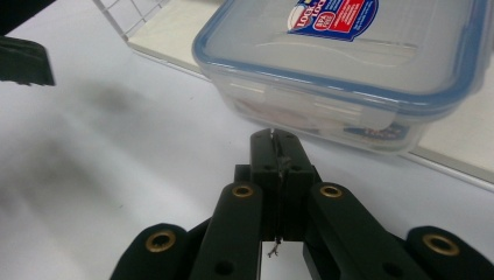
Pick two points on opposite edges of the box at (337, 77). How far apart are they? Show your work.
Physical size ~ 11.4 cm
Endpoints: (207, 77), (484, 77)
Size in the image = 484 - 207 = 277 px
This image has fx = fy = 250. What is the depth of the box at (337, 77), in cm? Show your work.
Depth = focal length * physical size / size in the image = 250 * 11.4 / 277 = 10.3 cm
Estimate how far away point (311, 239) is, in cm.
7.5
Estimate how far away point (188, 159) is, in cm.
17.7
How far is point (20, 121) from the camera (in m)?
0.244
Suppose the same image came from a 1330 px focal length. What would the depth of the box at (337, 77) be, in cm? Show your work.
Depth = focal length * physical size / size in the image = 1330 * 11.4 / 277 = 54.7 cm
